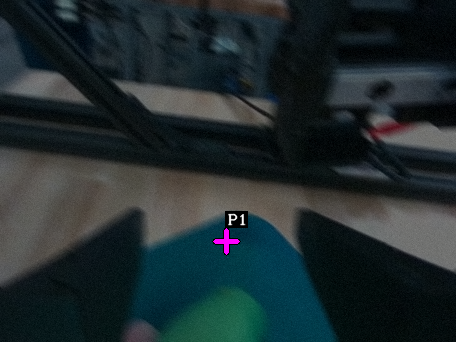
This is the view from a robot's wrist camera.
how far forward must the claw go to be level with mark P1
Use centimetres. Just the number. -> 5.7
